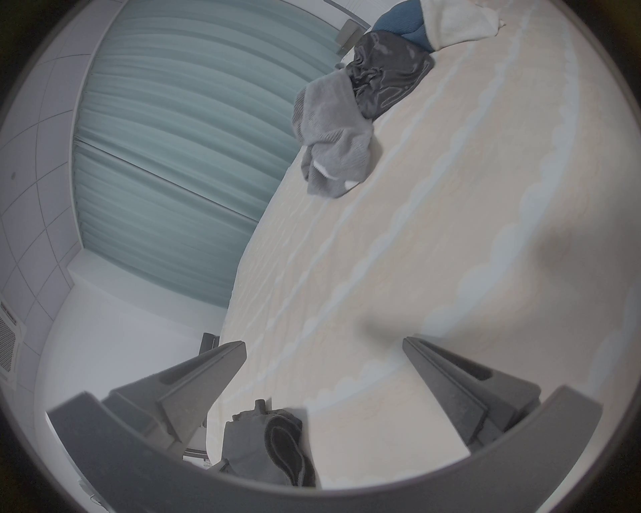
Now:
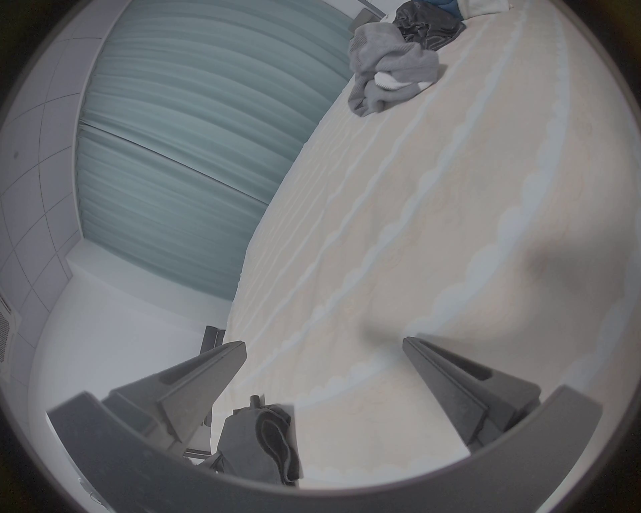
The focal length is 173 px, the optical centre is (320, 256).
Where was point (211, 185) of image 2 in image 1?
[203, 203]
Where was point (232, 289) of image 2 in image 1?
[226, 297]
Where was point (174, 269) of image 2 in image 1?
[171, 278]
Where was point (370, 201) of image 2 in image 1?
[288, 310]
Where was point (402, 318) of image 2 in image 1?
[282, 403]
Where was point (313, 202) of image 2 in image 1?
[271, 268]
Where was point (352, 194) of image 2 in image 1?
[284, 290]
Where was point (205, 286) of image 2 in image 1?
[201, 295]
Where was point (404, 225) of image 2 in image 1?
[293, 350]
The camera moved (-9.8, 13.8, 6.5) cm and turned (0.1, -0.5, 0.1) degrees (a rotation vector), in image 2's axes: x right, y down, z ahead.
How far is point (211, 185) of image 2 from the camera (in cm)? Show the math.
Match in image 1: (203, 203)
Lens distortion: too large to triangulate
Depth ≈ 127.0 cm
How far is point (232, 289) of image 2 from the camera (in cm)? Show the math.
Match in image 1: (226, 297)
Lens distortion: too large to triangulate
Depth ≈ 212.2 cm
